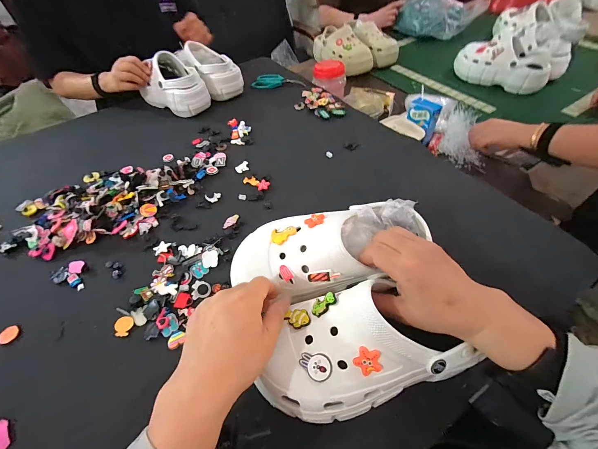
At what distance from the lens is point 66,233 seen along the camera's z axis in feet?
1.468

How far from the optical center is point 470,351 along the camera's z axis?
27.5 cm

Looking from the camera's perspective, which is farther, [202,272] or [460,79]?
[460,79]

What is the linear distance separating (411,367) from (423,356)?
0.015 metres

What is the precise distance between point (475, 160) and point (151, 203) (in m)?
0.751

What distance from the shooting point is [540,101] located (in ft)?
2.914

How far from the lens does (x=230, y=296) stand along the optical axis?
0.254 metres

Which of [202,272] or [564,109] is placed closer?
[202,272]

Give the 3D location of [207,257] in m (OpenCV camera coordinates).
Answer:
(-0.142, 0.051, 0.434)

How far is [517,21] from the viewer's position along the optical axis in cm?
111.6

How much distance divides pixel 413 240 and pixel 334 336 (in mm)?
126

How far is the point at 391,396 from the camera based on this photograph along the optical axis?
28.0 centimetres

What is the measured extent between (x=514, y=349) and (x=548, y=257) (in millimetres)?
355

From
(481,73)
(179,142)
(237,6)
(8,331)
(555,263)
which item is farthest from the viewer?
(237,6)

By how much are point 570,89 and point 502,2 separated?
98.9cm

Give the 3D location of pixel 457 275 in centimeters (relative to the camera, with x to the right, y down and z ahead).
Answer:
(15.4, 5.0, 28.4)

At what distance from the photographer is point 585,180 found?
647 mm

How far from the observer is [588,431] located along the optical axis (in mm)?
229

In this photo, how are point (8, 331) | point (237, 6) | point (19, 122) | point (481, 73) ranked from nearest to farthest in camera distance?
point (8, 331) → point (481, 73) → point (19, 122) → point (237, 6)

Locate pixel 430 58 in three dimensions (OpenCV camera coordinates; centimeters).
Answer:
(56.9, -72.3, 124.7)

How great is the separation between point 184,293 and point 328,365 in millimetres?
236

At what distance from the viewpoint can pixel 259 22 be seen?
152.0 cm

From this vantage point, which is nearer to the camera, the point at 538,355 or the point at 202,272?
the point at 538,355
